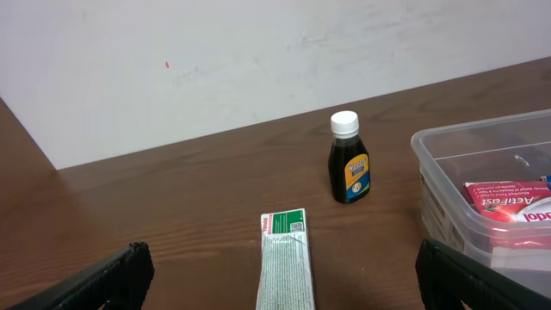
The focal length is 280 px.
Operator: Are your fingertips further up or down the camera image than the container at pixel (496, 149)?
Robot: Down
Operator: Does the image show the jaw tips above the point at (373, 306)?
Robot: Yes
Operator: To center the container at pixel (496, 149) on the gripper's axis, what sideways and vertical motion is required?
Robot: Right 8.5 in and down 1.7 in
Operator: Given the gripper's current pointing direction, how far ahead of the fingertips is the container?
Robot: 7.0 in
